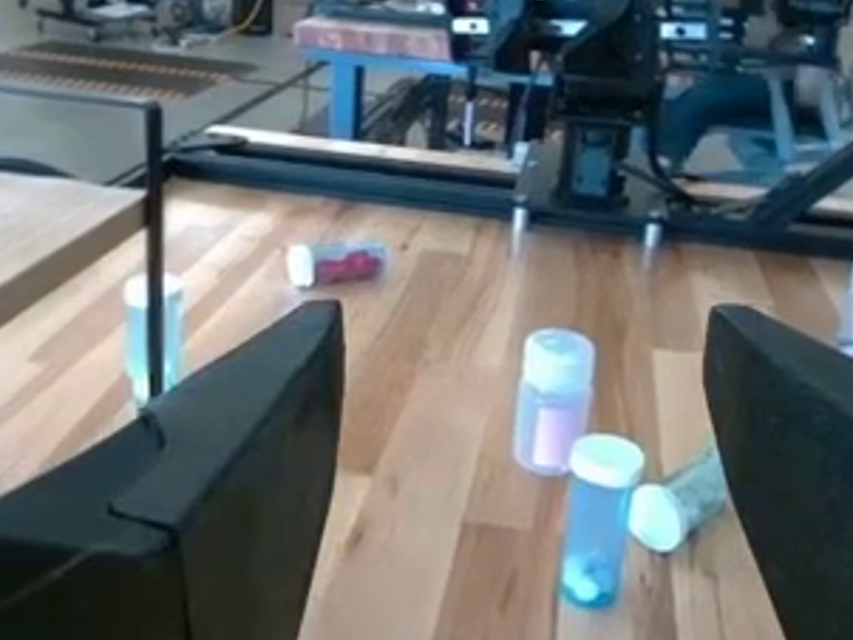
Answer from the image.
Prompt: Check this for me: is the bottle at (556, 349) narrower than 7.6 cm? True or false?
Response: true

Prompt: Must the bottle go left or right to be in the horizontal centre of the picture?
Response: left

